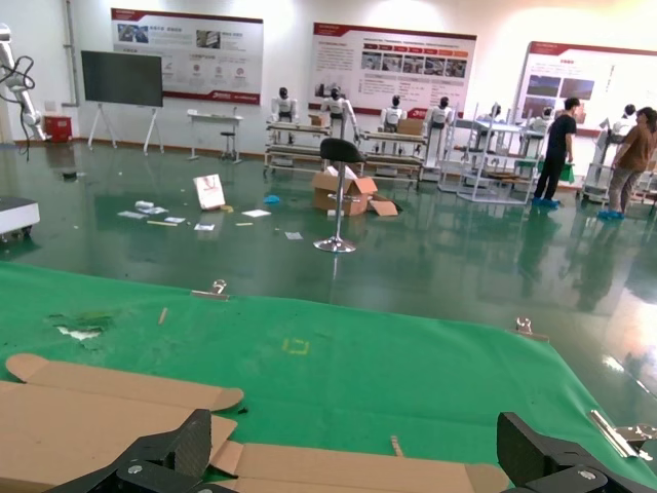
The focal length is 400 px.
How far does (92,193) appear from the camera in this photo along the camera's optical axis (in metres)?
3.98

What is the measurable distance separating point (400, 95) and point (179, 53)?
3.15 meters

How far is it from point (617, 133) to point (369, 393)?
5899 mm

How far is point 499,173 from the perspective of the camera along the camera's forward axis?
5.20 m

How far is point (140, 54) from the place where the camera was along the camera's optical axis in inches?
218.61

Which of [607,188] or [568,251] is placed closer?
[568,251]

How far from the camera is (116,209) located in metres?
3.64

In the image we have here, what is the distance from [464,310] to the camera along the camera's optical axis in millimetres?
2428

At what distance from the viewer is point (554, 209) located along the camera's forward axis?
5.00 metres

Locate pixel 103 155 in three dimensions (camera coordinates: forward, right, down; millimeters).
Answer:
(5443, -3104, -1276)

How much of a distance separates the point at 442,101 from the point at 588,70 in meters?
1.96

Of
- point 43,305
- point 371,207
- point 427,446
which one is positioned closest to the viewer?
point 427,446

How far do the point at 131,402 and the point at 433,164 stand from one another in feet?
18.23

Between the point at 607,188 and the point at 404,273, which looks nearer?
the point at 404,273

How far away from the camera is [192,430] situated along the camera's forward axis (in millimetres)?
128

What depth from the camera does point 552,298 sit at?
2.65 meters

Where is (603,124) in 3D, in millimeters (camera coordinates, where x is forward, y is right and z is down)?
(5362, 3672, -1676)

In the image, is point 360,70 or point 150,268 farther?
point 360,70

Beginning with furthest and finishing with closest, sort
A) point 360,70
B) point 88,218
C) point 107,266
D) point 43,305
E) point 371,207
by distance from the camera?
point 360,70, point 371,207, point 88,218, point 107,266, point 43,305

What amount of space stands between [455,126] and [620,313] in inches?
140.26

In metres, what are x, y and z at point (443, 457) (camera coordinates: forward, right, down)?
(0.447, 0.127, 0.234)

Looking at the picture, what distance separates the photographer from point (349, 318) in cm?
74.0

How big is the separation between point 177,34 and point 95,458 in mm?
6253
